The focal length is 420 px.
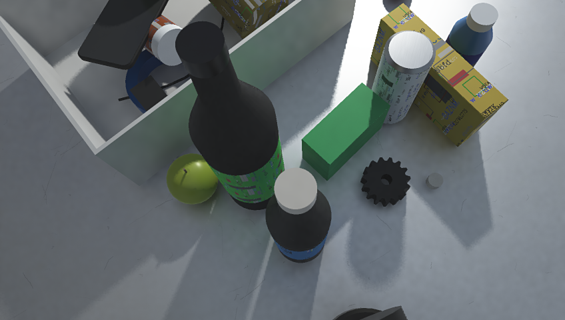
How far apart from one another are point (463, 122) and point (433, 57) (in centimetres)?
10.3

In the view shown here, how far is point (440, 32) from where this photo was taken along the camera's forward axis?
0.59 metres

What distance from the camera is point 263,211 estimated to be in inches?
20.53

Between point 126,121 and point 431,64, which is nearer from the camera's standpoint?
point 431,64

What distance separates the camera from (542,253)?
487 mm

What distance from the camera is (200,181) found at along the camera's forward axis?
1.588 feet

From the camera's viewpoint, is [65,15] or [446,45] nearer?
[446,45]

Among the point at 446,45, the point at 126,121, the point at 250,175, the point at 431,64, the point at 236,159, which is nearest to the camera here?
the point at 236,159

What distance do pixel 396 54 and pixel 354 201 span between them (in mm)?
186

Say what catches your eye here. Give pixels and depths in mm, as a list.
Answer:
- can (403, 71): 428 mm
- bottle (230, 119): 312 mm
- block (344, 131): 480 mm

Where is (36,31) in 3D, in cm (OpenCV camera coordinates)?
(-33.7, -17.6, 57.2)

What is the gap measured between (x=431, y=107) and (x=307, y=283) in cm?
26.7

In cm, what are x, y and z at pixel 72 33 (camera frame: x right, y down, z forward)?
(-30.9, -18.6, 61.3)

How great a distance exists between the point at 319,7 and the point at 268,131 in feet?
0.80

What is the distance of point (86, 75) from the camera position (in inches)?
23.52

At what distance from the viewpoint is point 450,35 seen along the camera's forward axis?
50.7 cm

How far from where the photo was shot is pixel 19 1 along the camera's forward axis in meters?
0.53

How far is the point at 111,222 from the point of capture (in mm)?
528
